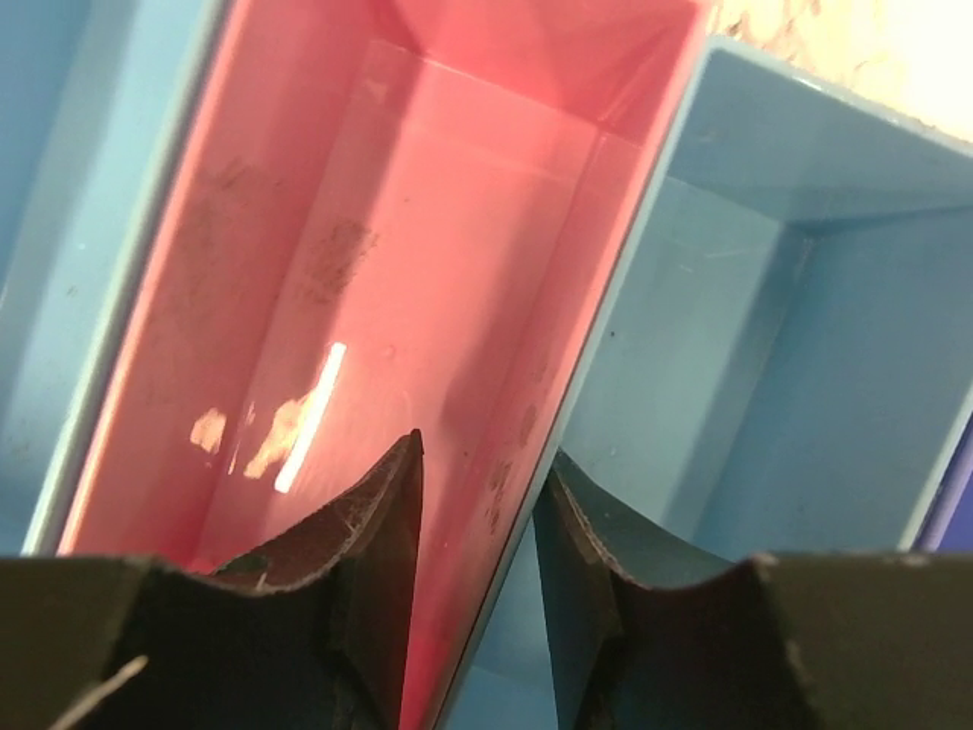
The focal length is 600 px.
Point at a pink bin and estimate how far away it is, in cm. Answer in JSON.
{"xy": [406, 189], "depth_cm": 16.2}
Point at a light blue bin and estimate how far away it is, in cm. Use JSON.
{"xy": [99, 75], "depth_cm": 15.8}
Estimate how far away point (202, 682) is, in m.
0.04
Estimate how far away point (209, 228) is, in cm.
11.3
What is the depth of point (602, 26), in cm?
12.6
